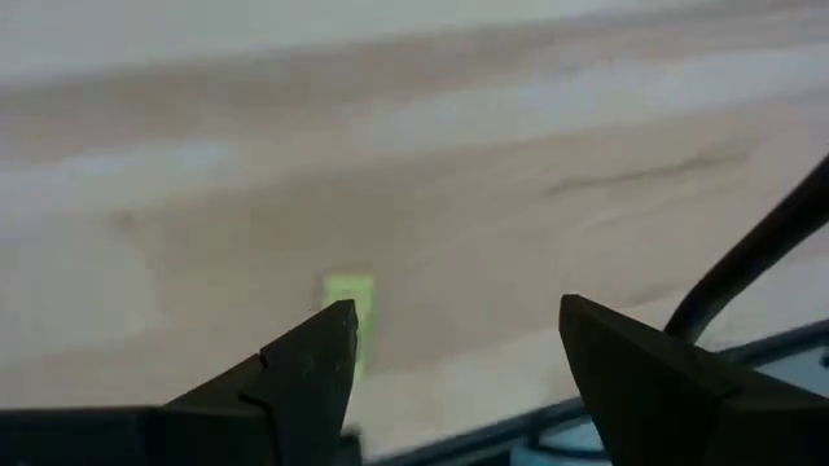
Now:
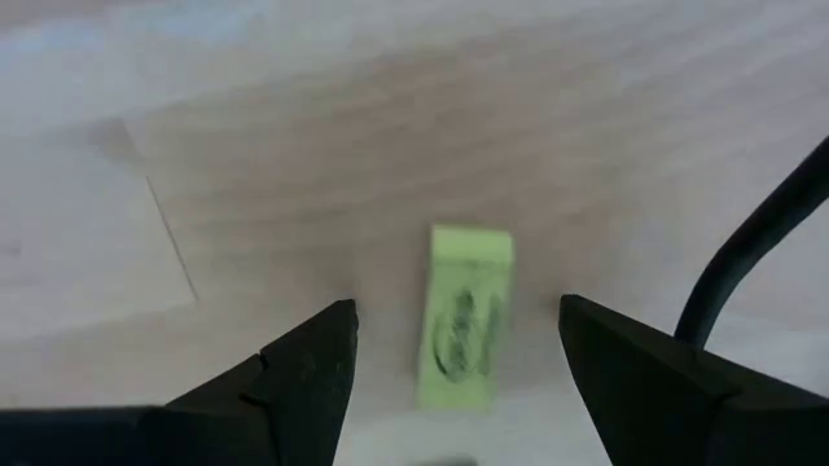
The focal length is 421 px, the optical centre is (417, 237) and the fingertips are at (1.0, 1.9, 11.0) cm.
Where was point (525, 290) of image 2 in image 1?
[383, 310]
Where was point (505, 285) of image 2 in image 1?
[369, 308]
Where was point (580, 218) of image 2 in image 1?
[410, 267]
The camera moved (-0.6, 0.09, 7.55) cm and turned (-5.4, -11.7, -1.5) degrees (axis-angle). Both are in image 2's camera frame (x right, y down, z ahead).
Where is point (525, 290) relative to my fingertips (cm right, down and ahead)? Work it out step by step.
Match in image 1: (383, 310)
Lens distortion: small
With the camera's turn undone = (383, 310) rotated by (5.4, 11.7, 1.5) degrees = (468, 270)
Disparity in x = 468 - 525 = -57 px
Pixels from centre = 468 - 417 = 51 px
Depth = (focal length * move right - pixels from centre * move ahead) / disparity = (421 * (-0.6) - 51 * 7.55) / (-57) = (-252.6 - 385.05) / (-57) = -637.65 / (-57) = 11.2 cm
Right of the camera = (x - centre x) * depth / focal length = (525 - 417) * 11.2 / 421 = 2.9 cm
Down from the camera = (y - centre y) * depth / focal length = (290 - 237) * 11.2 / 421 = 1.4 cm
Offset = (right, down, depth) - fingertips = (2.9, 1.4, 11.2) - (1.0, 1.9, 11.0) = (1.9, -0.5, 0.2) cm
Would closing now pinch that exact spot? yes
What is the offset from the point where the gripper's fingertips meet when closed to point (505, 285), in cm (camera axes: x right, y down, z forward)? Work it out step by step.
Match in image 1: (369, 308)
Lens distortion: small
With the camera's turn undone = (369, 308) rotated by (5.4, 11.7, 1.5) degrees = (454, 267)
Disparity in x = 454 - 505 = -51 px
Pixels from centre = 454 - 417 = 37 px
Depth = (focal length * move right - pixels from centre * move ahead) / disparity = (421 * (-0.6) - 37 * 7.55) / (-51) = (-252.6 - 279.35) / (-51) = -531.95 / (-51) = 10.4 cm
Right of the camera = (x - centre x) * depth / focal length = (505 - 417) * 10.4 / 421 = 2.2 cm
Down from the camera = (y - centre y) * depth / focal length = (285 - 237) * 10.4 / 421 = 1.2 cm
Offset = (right, down, depth) - fingertips = (2.2, 1.2, 10.4) - (1.0, 1.9, 11.0) = (1.2, -0.7, -0.6) cm
Would closing now pinch that exact spot? yes
